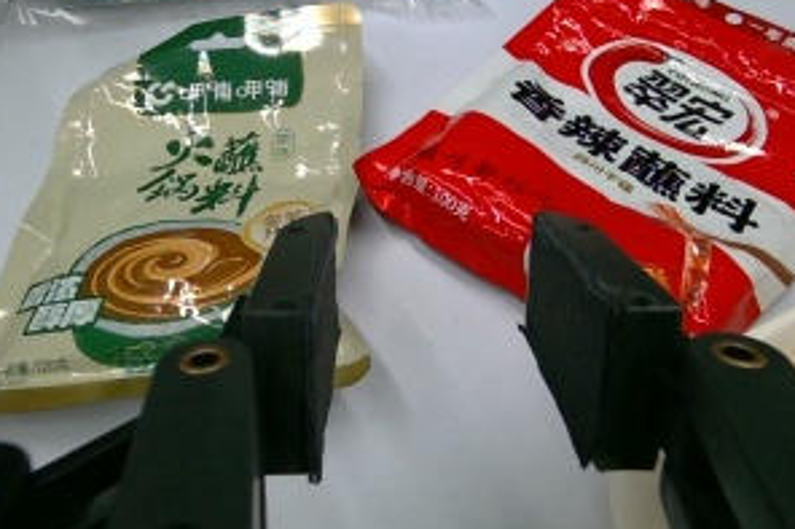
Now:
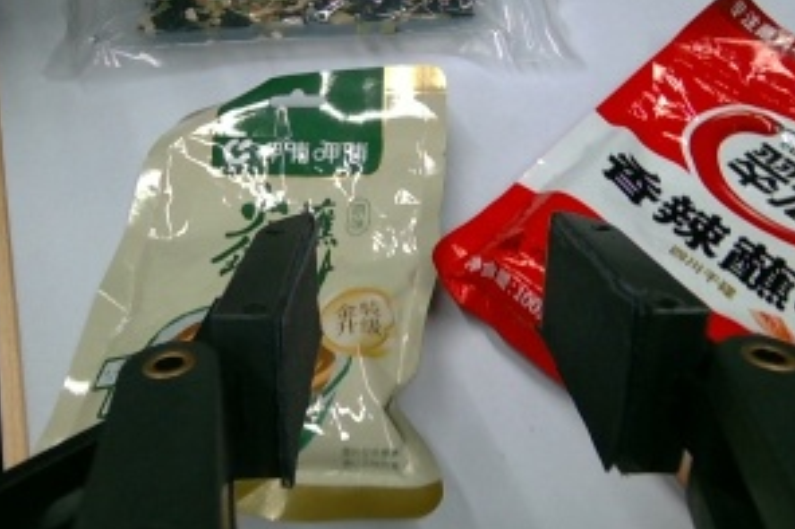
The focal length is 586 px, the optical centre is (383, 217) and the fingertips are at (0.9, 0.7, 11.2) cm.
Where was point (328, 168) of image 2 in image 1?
[251, 104]
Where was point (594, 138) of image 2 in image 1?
[503, 70]
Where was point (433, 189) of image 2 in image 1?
[353, 115]
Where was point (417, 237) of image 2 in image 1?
[339, 158]
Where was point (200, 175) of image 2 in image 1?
[123, 117]
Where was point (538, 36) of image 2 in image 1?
out of view
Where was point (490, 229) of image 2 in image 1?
[409, 147]
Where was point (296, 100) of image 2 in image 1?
[217, 43]
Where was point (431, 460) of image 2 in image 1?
[362, 344]
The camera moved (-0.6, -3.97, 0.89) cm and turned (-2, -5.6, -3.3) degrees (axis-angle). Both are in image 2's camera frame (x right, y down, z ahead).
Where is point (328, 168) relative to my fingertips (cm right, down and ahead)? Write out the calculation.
In image 1: (251, 104)
Lens distortion: small
Without the rotation = (251, 104) rotated by (2, 5.6, 3.3) degrees = (316, 79)
Shift in y = 79 - 168 = -89 px
Pixels from centre = 79 - 217 = -138 px
Depth = (focal length * move down - pixels from centre * move ahead) / shift = (586 * (-3.97) - (-138) * 0.89) / (-89) = (-2326.42 - (-122.82)) / (-89) = -2203.6 / (-89) = 24.8 cm
Right of the camera = (x - centre x) * depth / focal length = (328 - 383) * 24.8 / 586 = -2.3 cm
Down from the camera = (y - centre y) * depth / focal length = (168 - 217) * 24.8 / 586 = -2.1 cm
From the fingertips = (right, down, depth) - fingertips = (-2.3, -2.1, 24.8) - (0.9, 0.7, 11.2) = (-3.2, -2.8, 13.6) cm
Between the fingers? no
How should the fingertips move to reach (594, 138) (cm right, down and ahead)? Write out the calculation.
In image 1: (503, 70)
Lens distortion: small
Without the rotation = (503, 70) rotated by (2, 5.6, 3.3) degrees = (575, 53)
Shift in y = 53 - 138 = -85 px
Pixels from centre = 53 - 217 = -164 px
Depth = (focal length * move down - pixels from centre * move ahead) / shift = (586 * (-3.97) - (-164) * 0.89) / (-85) = (-2326.42 - (-145.96)) / (-85) = -2180.46 / (-85) = 25.7 cm
Right of the camera = (x - centre x) * depth / focal length = (594 - 383) * 25.7 / 586 = 9.3 cm
Down from the camera = (y - centre y) * depth / focal length = (138 - 217) * 25.7 / 586 = -3.5 cm
From the fingertips = (right, down, depth) - fingertips = (9.3, -3.5, 25.7) - (0.9, 0.7, 11.2) = (8.4, -4.2, 14.5) cm
Between the fingers? no
